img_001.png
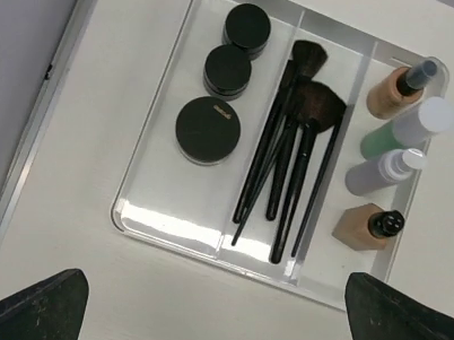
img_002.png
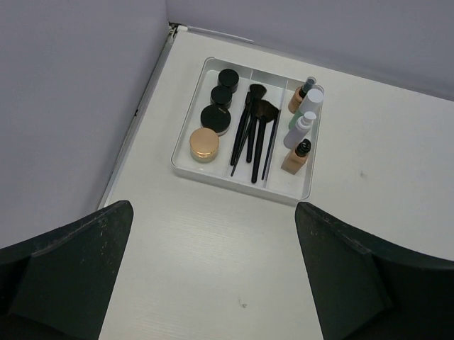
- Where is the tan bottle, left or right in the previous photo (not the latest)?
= right
